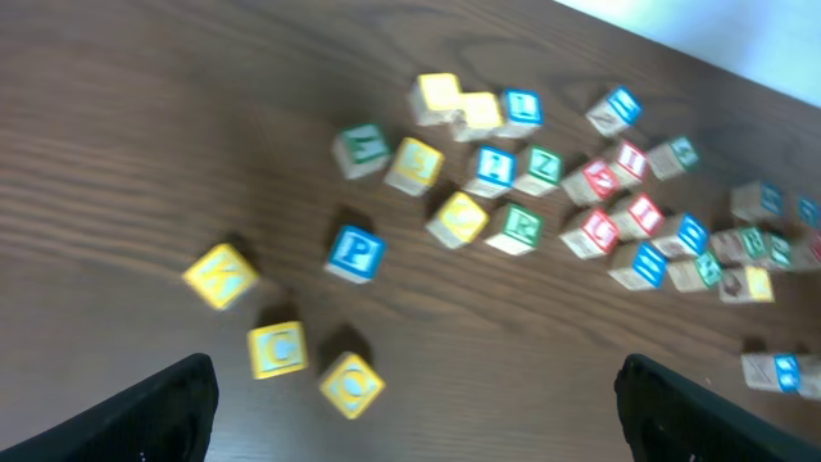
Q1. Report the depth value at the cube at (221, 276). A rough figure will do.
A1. 26 cm

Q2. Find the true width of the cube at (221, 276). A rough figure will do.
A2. 3 cm

